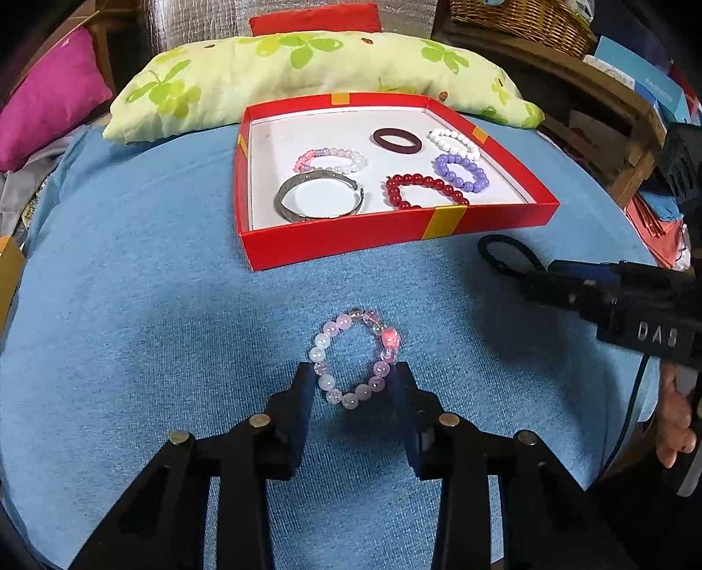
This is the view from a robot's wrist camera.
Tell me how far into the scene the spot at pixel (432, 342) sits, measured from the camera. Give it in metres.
0.140m

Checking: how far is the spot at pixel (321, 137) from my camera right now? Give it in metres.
0.250m

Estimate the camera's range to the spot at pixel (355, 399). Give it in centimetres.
12.2cm

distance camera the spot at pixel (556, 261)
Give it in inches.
6.1in

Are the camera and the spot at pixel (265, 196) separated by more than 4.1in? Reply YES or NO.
YES

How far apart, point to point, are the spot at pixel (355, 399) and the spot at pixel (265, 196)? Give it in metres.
0.164m

